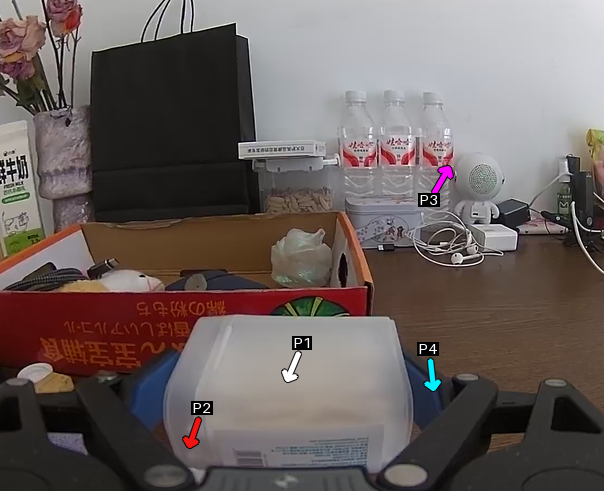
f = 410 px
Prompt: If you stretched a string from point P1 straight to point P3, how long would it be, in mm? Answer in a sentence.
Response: As the crow flies, point P1 to point P3 is 580 millimetres.

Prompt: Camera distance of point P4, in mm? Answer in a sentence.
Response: From where the picture was taken, point P4 is about 106 millimetres away.

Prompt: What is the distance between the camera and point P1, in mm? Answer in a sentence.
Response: Measured from the camera, point P1 is 108 millimetres away.

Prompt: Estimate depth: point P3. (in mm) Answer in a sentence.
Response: The range from the camera to point P3 is 614 millimetres.

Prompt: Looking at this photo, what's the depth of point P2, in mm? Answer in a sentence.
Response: Point P2 is at a depth of 101 millimetres.

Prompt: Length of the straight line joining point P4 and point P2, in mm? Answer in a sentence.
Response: The Euclidean distance from point P4 to point P2 measures 70 millimetres.

